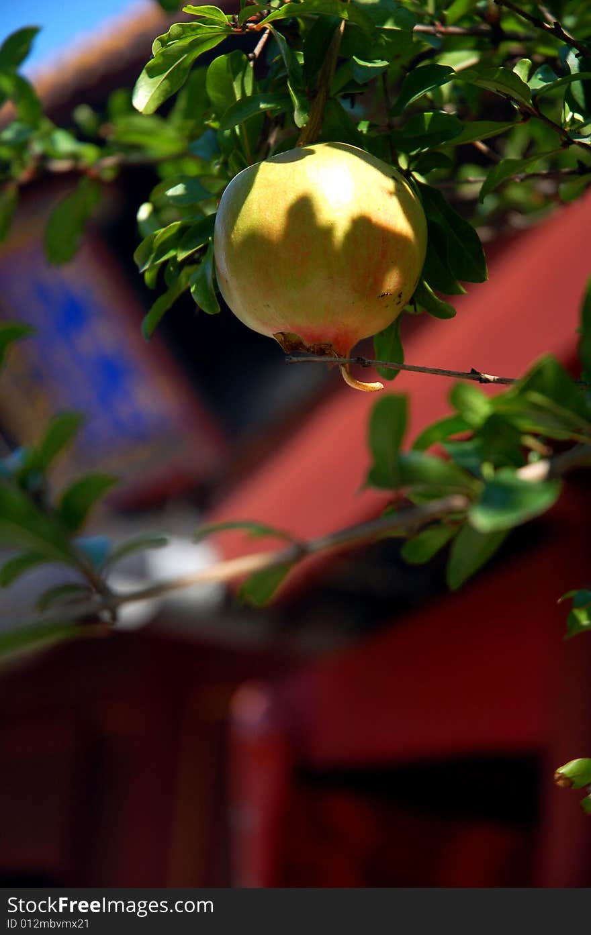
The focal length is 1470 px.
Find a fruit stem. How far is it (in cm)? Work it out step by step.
Position in the image: (322, 90)
Opposite edges: (306, 145), (342, 19)
Size in pixels = √((342 − 306)² + (145 − 19)²) = 131 px
Actual size ≈ 5.5 cm
Depth = focal length × actual size ÷ size in pixels = 1470 × 5.5 ÷ 131 = 61.7 cm
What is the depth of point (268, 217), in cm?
57.2
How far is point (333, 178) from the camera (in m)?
0.574
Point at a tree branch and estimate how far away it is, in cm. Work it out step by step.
Position in the image: (409, 368)
Opposite edges: (287, 356), (515, 380)
Size in pixels = √((515 − 287)² + (380 − 356)²) = 229 px
Actual size ≈ 9.5 cm
Depth = focal length × actual size ÷ size in pixels = 1470 × 9.5 ÷ 229 = 61.0 cm
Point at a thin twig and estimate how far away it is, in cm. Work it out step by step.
Position in the image: (264, 561)
Opposite edges: (17, 625), (466, 501)
Size in pixels = √((466 − 17)² + (625 − 501)²) = 466 px
Actual size ≈ 18.8 cm
Depth = focal length × actual size ÷ size in pixels = 1470 × 18.8 ÷ 466 = 59.3 cm
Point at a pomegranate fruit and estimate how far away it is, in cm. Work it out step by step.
Position in the image: (319, 248)
Opposite edges: (283, 349), (354, 147)
Size in pixels = √((354 − 283)² + (349 − 147)²) = 214 px
Actual size ≈ 8.5 cm
Depth = focal length × actual size ÷ size in pixels = 1470 × 8.5 ÷ 214 = 58.4 cm
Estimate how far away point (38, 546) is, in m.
0.632
